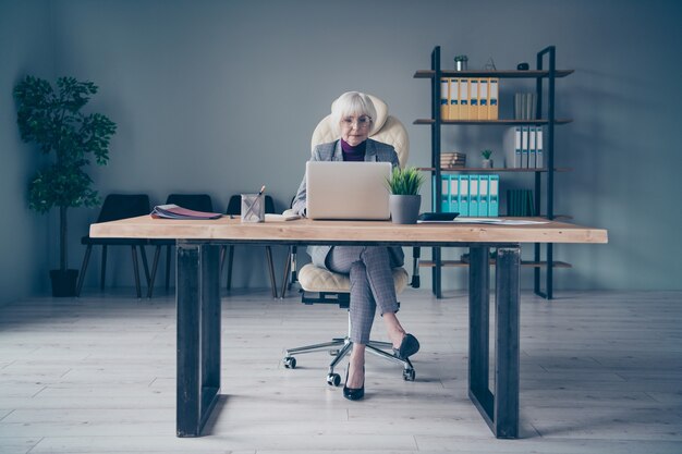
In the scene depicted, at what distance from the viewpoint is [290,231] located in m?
1.82

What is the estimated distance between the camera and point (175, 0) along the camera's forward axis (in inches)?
205

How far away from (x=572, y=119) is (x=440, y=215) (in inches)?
138

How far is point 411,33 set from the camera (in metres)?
5.29

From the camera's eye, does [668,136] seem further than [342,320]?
Yes

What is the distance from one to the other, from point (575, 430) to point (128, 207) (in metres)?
3.90

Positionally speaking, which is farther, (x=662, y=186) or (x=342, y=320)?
(x=662, y=186)

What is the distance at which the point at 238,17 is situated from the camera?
17.3 ft

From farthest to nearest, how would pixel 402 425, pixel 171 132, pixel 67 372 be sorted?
1. pixel 171 132
2. pixel 67 372
3. pixel 402 425

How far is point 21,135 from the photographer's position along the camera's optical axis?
4.61 metres

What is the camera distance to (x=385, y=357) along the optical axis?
9.25ft

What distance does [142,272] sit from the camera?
524 cm

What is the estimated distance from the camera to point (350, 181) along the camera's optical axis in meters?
2.07

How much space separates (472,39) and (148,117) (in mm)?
2736

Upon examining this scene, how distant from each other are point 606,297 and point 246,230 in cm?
385

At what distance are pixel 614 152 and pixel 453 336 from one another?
2680 millimetres

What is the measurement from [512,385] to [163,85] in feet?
13.6

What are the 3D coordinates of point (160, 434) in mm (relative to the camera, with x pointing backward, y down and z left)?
(-2053, 668, 578)

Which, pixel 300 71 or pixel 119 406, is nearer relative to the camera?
pixel 119 406

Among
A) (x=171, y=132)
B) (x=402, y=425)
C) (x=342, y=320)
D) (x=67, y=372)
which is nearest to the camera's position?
(x=402, y=425)

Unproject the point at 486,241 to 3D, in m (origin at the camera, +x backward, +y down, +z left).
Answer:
(-1.86, 0.04, -0.42)

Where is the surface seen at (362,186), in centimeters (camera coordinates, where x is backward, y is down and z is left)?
(-208, -13, -7)

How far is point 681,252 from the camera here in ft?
17.4
